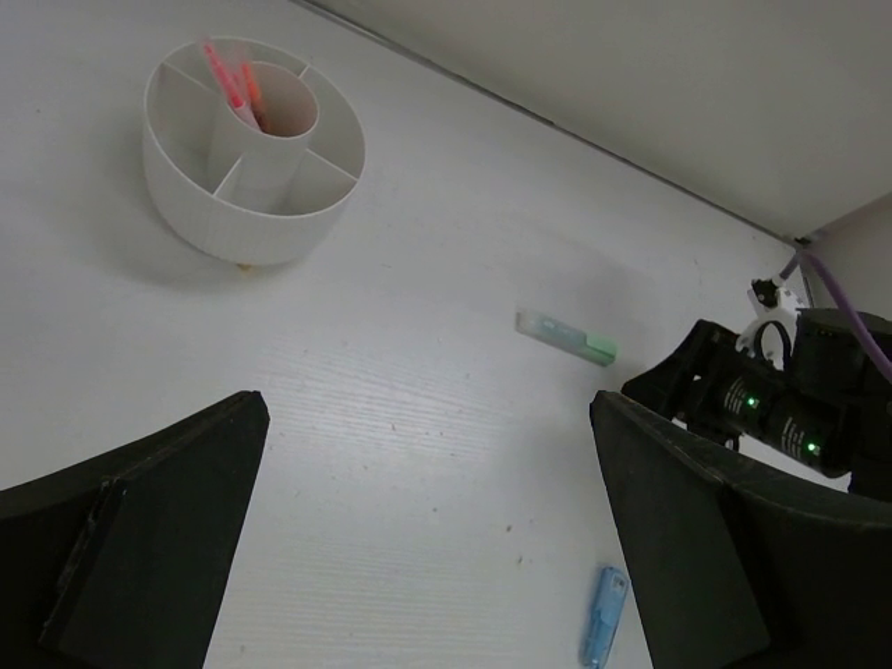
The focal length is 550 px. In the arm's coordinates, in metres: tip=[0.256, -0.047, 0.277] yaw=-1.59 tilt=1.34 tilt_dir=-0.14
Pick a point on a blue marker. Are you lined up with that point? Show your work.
Blue marker: pixel (615, 581)
Spot straight below the gripper: (257, 512)
Offset right in the image ≈ 0.310 m
Offset up in the image ≈ -0.044 m
Image right, in the arm's axes = (cos(yaw), sin(yaw)) = (cos(-1.59), sin(-1.59)) = (-0.019, -1.000)
Image up, in the arm's axes = (-sin(yaw), cos(yaw)) = (1.000, -0.019)
Move = offset right × image right + offset up × image up = 0.310 × (-0.019, -1.000) + (-0.044) × (1.000, -0.019) = (-0.050, -0.309) m
Goal = tip + move = (0.256, -0.047) + (-0.050, -0.309) = (0.206, -0.356) m
Length of the move = √((-0.050)² + (-0.309)²) = 0.313 m
Lined up (within 0.02 m)? 0.313 ≥ 0.02, so no
